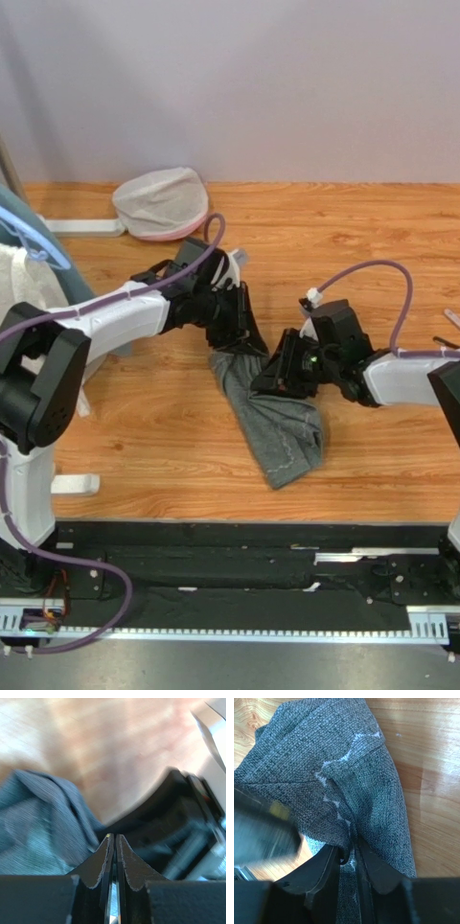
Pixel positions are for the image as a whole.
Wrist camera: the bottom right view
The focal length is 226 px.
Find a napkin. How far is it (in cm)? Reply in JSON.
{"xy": [339, 779], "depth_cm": 12.0}
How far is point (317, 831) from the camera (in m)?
0.118
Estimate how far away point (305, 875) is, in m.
0.083
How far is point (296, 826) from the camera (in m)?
0.090
